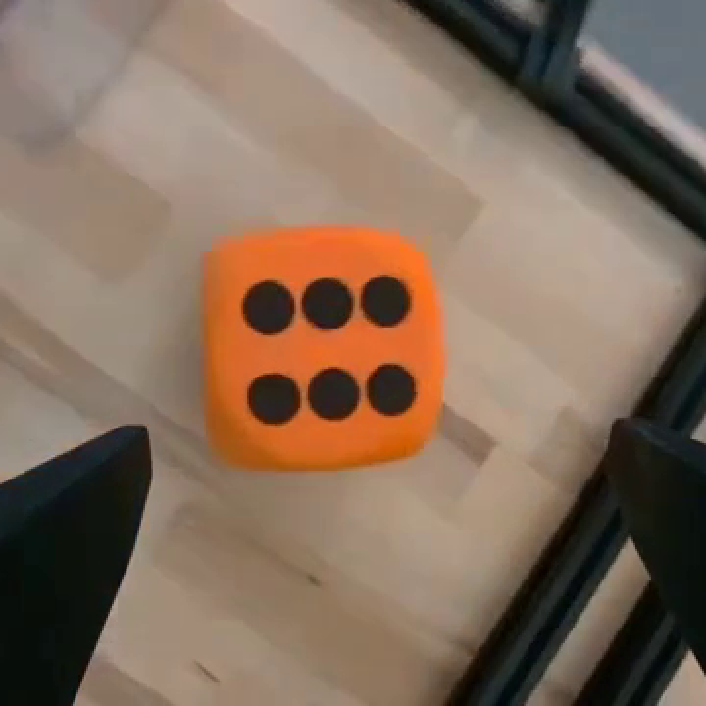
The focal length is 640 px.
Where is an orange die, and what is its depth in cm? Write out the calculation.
Location: (322, 314)
Edges: (323, 226), (323, 467)
Size in pixels = 467 - 226 = 241 px
Real size ≈ 7.7 cm
Depth = focal length * real size / size in pixels = 640 * 7.7 / 241 = 20.4 cm
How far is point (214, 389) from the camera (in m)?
0.20
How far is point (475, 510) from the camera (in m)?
0.29
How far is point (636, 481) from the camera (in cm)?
10.5
